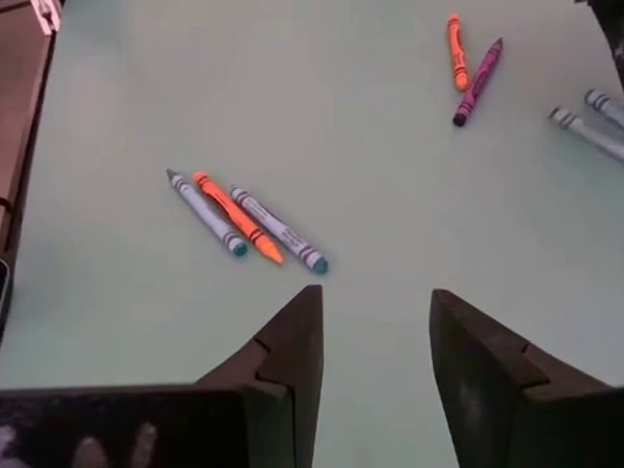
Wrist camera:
Compute the norm of the vector from the surface at (29, 291) to the surface at (568, 350). Measure in cm.

29.7 centimeters.

Let me know the depth of the surface at (420, 359). Measure in cm.

19.3 centimeters.

Which is the far one, the surface at (308, 407) or the surface at (245, 303)?

The surface at (245, 303).

What's the as-the-crow-flies distance from the surface at (420, 359) to the surface at (360, 56)? Measure in cm.

23.4 centimeters.

depth from camera for the surface at (568, 350)
Measure in cm.

18.0 centimeters.

Along the viewing direction, how far away is the surface at (410, 415)? Measure in cm.

18.1 centimeters.

From the surface at (308, 407), how far is the surface at (245, 303)? Measure in cm.

14.8 centimeters.

